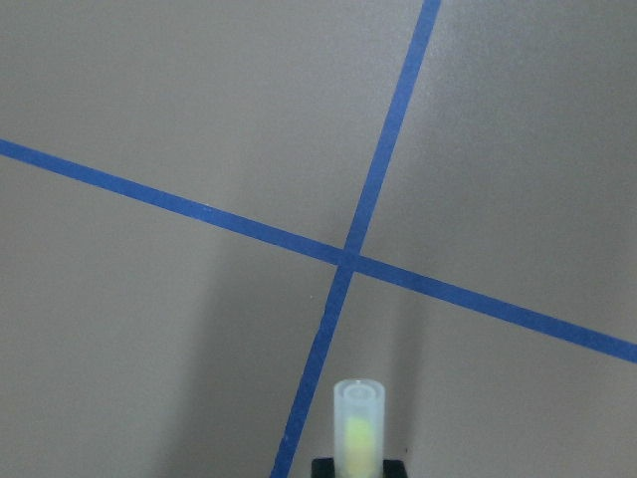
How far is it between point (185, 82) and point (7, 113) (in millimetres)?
134

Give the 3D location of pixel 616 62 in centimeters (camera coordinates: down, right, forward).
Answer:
(-10.5, 17.9, 27.5)

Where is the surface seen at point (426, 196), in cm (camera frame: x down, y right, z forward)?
(-2.5, 6.7, 28.4)

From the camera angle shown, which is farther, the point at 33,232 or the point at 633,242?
the point at 33,232

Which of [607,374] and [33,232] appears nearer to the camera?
[607,374]

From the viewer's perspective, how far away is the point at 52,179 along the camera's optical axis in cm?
31.7

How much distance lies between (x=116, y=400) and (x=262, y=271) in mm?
128

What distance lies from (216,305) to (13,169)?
6.94 inches

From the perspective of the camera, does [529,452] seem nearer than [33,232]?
Yes

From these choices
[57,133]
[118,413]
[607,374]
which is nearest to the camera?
[607,374]

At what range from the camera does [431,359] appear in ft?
0.91

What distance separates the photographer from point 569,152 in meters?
0.28

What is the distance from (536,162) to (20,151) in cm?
34.4

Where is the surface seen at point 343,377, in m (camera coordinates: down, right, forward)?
(0.086, 0.015, 0.281)

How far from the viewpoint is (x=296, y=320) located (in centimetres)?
28.8

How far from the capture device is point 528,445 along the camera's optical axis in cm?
26.5

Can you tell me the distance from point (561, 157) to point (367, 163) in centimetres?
11.6

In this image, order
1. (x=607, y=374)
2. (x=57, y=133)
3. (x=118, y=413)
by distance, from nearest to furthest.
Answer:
(x=607, y=374), (x=118, y=413), (x=57, y=133)

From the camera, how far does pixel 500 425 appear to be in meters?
0.27

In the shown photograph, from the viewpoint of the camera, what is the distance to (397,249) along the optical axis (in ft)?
0.93

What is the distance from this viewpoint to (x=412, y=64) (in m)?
0.29

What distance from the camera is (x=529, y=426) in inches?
10.47
